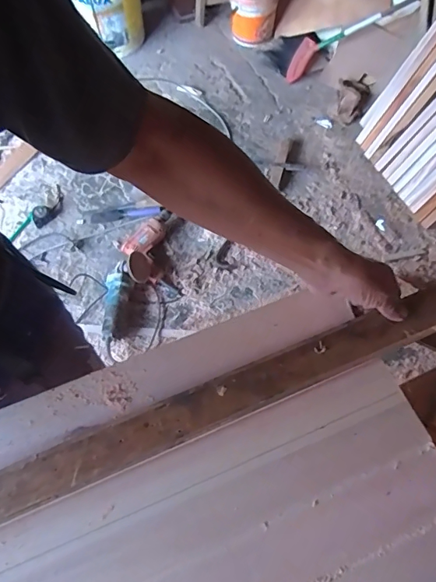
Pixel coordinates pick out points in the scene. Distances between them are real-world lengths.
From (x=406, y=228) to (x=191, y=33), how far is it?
48.20 inches

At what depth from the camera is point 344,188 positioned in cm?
156.7

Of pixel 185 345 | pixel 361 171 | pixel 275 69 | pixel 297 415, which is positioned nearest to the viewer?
pixel 297 415

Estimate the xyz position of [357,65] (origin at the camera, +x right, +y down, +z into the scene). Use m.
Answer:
(0.541, -0.870, 1.764)

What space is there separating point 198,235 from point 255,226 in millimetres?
1055

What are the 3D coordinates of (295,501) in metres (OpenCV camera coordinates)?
(0.082, 0.224, 0.463)

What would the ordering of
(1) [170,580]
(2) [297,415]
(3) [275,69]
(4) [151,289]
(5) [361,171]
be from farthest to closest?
(3) [275,69], (5) [361,171], (4) [151,289], (2) [297,415], (1) [170,580]

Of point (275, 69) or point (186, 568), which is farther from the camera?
point (275, 69)

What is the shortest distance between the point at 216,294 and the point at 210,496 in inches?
37.66

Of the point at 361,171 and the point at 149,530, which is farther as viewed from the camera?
the point at 361,171

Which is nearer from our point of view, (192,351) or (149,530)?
(149,530)

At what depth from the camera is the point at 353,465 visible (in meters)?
0.48

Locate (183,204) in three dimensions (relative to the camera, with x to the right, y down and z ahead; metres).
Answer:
(-0.034, -0.084, 0.439)

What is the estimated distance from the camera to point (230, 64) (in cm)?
184.7

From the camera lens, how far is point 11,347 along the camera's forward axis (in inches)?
18.45

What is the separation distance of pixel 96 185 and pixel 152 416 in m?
1.26

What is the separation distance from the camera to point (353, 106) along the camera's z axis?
1.68 meters

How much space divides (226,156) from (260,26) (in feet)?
5.42

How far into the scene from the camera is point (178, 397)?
50.0 cm

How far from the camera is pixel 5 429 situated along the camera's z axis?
0.51 m

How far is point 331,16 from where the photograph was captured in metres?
1.79

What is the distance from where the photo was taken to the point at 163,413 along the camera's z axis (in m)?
0.49

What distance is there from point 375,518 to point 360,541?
28 mm
